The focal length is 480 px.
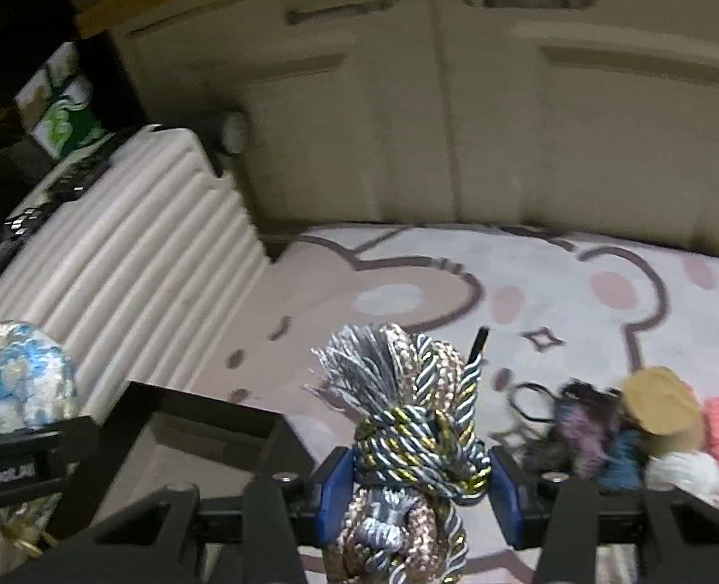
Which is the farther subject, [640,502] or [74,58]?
[74,58]

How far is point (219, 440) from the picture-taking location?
0.39 metres

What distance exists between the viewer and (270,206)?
0.60 meters

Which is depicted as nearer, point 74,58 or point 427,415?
point 427,415

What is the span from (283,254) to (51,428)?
0.44 metres

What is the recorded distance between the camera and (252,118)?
511 mm

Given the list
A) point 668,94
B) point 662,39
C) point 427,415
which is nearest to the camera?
point 427,415

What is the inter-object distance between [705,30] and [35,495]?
0.50 metres

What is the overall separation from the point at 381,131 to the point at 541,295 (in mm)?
229

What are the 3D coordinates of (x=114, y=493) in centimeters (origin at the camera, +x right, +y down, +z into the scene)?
(-22.3, 16.9, 36.3)

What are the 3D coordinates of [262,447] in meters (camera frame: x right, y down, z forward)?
(-0.079, 0.119, 0.360)

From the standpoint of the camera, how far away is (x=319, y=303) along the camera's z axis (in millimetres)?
488

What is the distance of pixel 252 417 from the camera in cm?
33.2

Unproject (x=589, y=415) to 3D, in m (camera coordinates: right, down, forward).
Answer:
(0.144, 0.076, 0.273)

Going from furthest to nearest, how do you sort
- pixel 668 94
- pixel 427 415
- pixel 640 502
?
pixel 668 94
pixel 427 415
pixel 640 502

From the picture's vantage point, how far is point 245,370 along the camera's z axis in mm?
454

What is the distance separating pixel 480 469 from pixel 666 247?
0.44m

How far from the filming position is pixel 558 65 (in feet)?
1.18

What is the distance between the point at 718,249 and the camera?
1.344 ft

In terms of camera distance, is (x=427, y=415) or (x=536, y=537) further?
(x=427, y=415)

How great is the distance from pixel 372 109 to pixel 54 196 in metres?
0.33

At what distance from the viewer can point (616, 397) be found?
26.9cm

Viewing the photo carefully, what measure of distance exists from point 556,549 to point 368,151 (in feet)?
1.57
